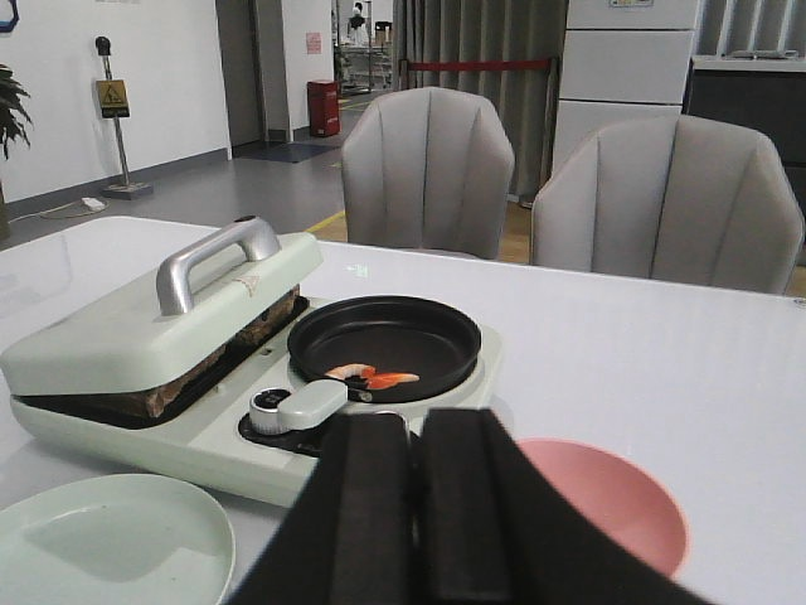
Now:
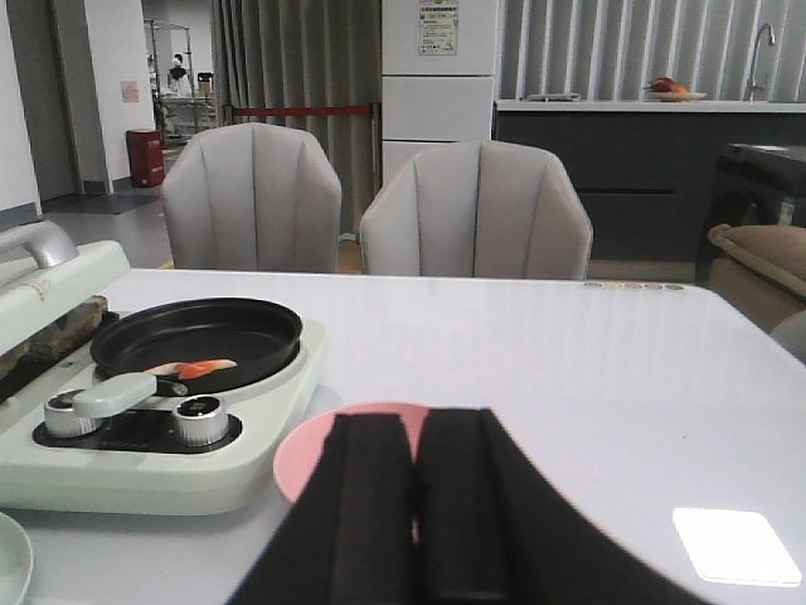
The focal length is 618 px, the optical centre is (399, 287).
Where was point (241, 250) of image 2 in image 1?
[408, 216]
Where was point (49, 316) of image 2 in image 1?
[256, 312]
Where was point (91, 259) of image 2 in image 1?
[291, 252]
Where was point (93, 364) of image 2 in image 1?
[288, 355]
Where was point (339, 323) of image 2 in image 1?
[510, 322]
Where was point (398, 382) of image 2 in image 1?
[572, 401]
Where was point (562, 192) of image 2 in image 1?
[772, 182]
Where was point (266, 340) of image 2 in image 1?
[444, 347]
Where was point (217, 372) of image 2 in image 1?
[401, 385]
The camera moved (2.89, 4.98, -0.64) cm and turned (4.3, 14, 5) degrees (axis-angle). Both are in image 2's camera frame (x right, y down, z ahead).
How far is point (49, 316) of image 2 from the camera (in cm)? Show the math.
Match in image 1: (256, 312)
Lens distortion: small
Without the rotation = (256, 312) rotated by (-4.3, -14, -5) degrees = (87, 384)
Parallax in y = 384 - 316 = 68 px
Pixels from centre = 384 - 287 = 97 px
Depth = (focal length * move down - pixels from centre * move ahead) / parallax = (618 * 4.98 - 97 * (-0.64)) / 68 = (3077.64 - (-62.08)) / 68 = 3139.72 / 68 = 46.2 cm
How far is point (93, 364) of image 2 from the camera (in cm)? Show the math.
Match in image 1: (288, 355)
Lens distortion: small
Without the rotation = (288, 355) rotated by (-4.3, -14, -5) degrees = (128, 427)
Parallax in y = 427 - 364 = 63 px
Pixels from centre = 427 - 287 = 140 px
Depth = (focal length * move down - pixels from centre * move ahead) / parallax = (618 * 4.98 - 140 * (-0.64)) / 63 = (3077.64 - (-89.6)) / 63 = 3167.24 / 63 = 50.3 cm
